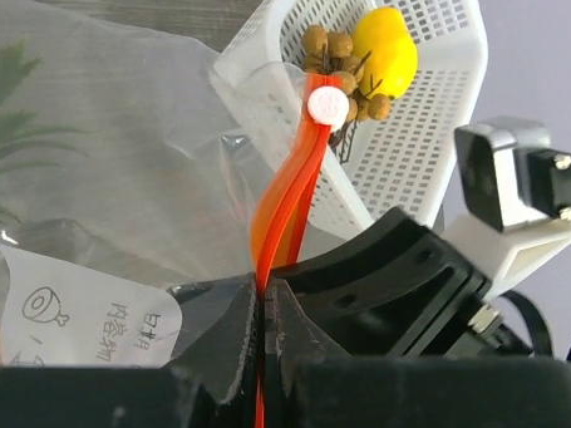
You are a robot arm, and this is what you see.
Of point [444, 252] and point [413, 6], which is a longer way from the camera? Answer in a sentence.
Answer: I'd go with point [413, 6].
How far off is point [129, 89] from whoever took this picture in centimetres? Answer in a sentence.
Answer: It's 34.0 centimeters away.
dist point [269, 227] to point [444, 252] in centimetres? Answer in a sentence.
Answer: They're about 7.3 centimeters apart.
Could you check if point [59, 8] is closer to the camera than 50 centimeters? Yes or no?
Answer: yes
